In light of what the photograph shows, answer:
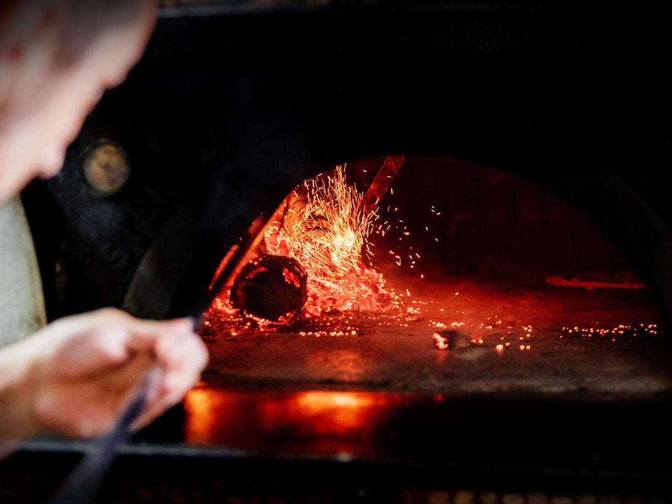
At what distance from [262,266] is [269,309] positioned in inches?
12.3

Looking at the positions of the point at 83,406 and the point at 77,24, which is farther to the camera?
the point at 83,406

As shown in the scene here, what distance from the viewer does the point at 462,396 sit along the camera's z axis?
6.07 ft

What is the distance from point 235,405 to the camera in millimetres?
1773

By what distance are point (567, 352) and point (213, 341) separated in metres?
2.07

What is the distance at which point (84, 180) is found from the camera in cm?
176

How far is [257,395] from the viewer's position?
186 centimetres

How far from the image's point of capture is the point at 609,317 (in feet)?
10.0

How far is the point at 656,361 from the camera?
211 cm

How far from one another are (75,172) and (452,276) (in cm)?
352

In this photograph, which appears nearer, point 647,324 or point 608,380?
point 608,380

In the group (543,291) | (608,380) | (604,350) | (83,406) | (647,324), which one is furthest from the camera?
(543,291)

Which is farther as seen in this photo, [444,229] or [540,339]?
[444,229]

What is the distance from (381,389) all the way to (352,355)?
0.43 m

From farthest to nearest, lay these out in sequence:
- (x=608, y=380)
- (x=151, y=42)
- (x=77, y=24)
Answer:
(x=608, y=380) → (x=151, y=42) → (x=77, y=24)

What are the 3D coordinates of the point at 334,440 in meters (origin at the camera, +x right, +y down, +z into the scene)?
(-0.01, 0.68, 1.50)

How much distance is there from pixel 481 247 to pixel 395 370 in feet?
8.71

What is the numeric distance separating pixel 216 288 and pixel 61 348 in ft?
3.40

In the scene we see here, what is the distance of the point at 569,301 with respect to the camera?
11.5 feet

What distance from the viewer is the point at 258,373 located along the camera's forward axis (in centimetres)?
209

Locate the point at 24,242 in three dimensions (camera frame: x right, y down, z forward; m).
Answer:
(-1.43, -0.04, 1.86)

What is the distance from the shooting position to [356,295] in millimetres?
3636

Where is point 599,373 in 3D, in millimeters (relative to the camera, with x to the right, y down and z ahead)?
(1272, 587, 2031)
